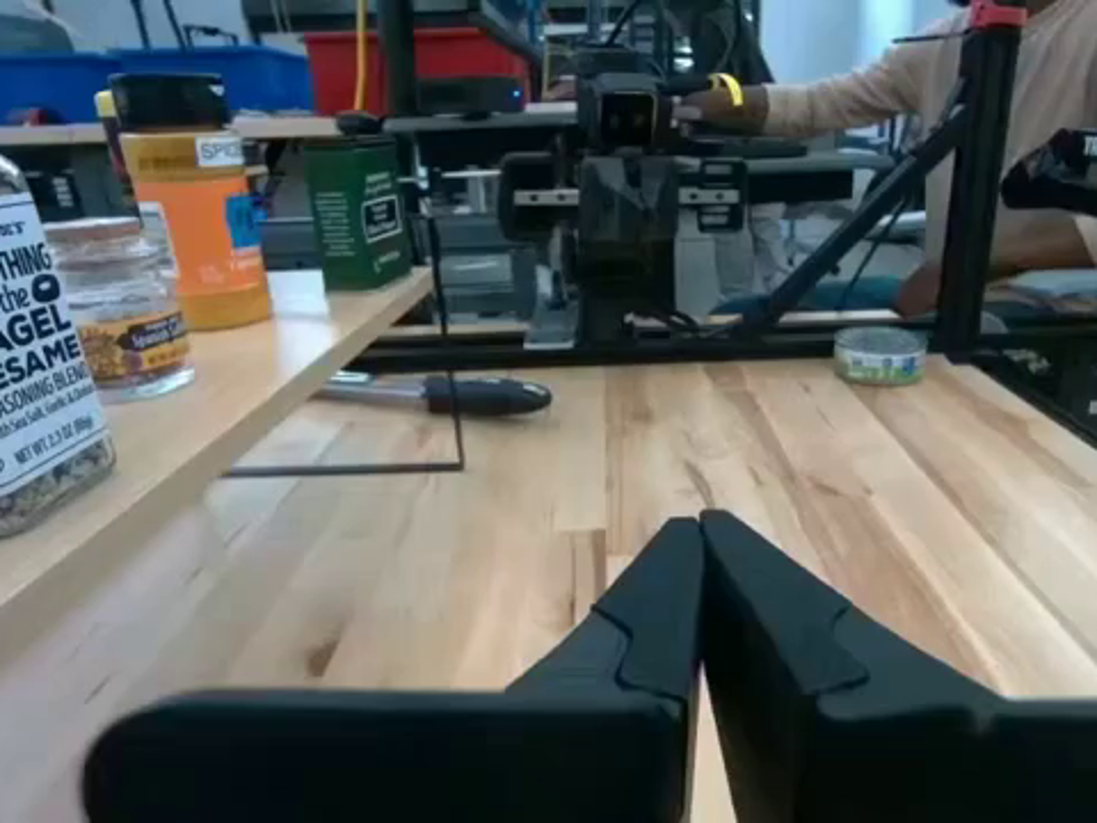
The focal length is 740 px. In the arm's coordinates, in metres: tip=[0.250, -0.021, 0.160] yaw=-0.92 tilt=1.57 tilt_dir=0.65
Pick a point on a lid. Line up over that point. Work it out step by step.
Lid: pixel (163, 101)
Spot straight below the gripper: below the picture
Error right in the picture ≈ -0.213 m
Error up in the picture ≈ 0.245 m
Picture right, in the arm's axes = (cos(yaw), sin(yaw)) = (cos(-0.92), sin(-0.92)) = (0.606, -0.796)
Picture up, in the arm's axes = (-sin(yaw), cos(yaw)) = (0.796, 0.606)
Move = error right × picture right + error up × picture up = -0.213 × (0.606, -0.796) + 0.245 × (0.796, 0.606) = (0.066, 0.318) m
New position = tip + move = (0.250, -0.021) + (0.066, 0.318) = (0.316, 0.297) m
Distance to move = √(0.066² + 0.318²) = 0.325 m
Lined up to begin with (within 0.02 m)? 0.325 ≥ 0.02, so no
